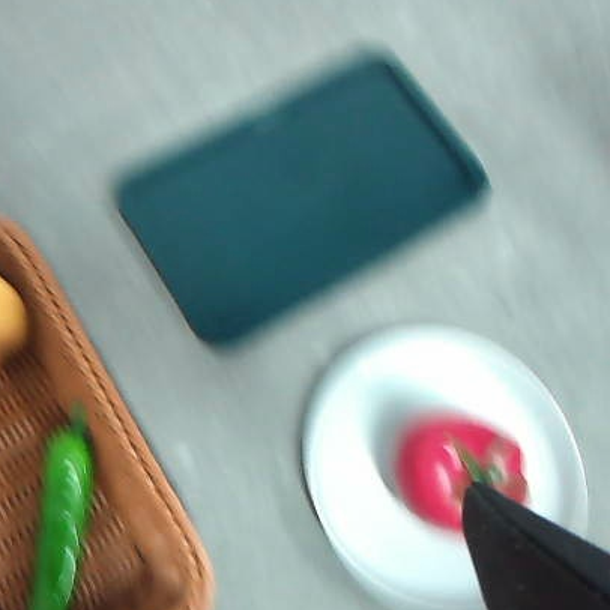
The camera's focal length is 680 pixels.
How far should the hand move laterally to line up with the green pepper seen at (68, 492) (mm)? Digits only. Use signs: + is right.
-91
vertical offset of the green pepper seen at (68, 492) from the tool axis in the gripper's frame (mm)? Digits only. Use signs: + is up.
-164
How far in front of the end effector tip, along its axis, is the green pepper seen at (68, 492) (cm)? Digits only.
25.8
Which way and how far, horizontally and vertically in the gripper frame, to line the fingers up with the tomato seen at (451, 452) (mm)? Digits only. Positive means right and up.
[153, -152]
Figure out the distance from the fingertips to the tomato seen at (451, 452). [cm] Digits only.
35.9
